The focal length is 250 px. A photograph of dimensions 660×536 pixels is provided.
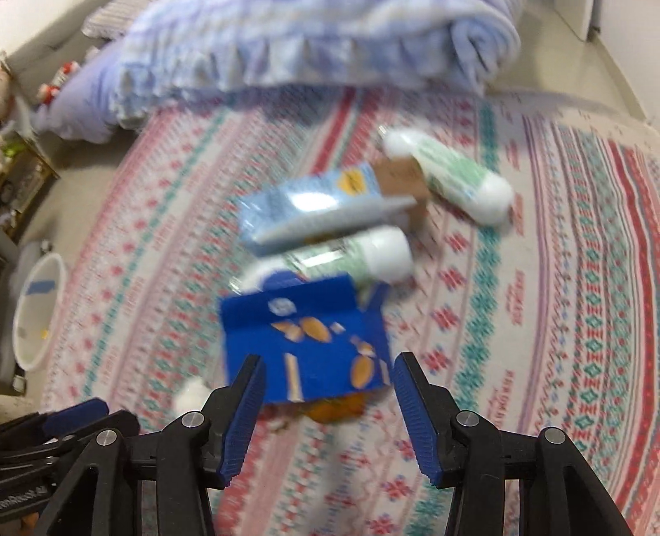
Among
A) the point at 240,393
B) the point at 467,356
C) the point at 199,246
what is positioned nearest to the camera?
the point at 240,393

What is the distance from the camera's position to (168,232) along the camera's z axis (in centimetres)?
25.7

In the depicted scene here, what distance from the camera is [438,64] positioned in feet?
0.629

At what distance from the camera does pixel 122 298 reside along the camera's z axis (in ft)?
0.799

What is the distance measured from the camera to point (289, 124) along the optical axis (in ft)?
0.892

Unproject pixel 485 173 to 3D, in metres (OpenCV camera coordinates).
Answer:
(0.115, -0.074, 0.175)

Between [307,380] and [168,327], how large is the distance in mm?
145

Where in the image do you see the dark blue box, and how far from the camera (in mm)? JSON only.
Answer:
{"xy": [305, 342], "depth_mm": 167}

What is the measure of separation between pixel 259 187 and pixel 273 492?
0.256m

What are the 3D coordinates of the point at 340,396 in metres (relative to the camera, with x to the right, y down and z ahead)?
(0.007, 0.075, 0.159)

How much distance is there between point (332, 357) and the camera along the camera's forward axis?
163 mm

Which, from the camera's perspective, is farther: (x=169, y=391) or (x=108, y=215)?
(x=108, y=215)

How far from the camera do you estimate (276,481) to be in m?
0.149

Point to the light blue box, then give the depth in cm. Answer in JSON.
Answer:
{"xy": [322, 206], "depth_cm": 17.6}

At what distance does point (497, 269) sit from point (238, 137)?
0.965 feet

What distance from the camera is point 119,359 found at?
21.1 centimetres

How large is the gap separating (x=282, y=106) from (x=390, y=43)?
5.71 inches

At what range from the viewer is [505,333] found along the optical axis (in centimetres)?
16.8
